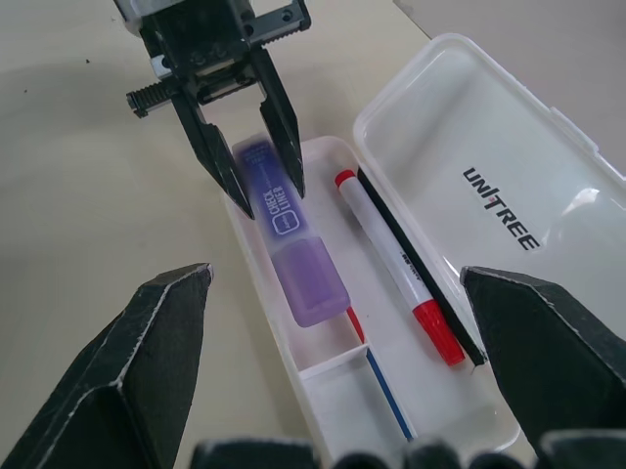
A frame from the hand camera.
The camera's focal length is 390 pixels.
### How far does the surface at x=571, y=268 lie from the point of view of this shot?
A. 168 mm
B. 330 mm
A.

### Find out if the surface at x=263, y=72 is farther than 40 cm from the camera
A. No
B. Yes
A.

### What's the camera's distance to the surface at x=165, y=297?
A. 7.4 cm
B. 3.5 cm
A.

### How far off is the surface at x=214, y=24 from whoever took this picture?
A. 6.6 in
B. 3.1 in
A.

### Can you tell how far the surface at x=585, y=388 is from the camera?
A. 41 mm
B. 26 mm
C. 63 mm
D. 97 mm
C.

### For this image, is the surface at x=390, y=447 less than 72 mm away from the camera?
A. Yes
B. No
B.

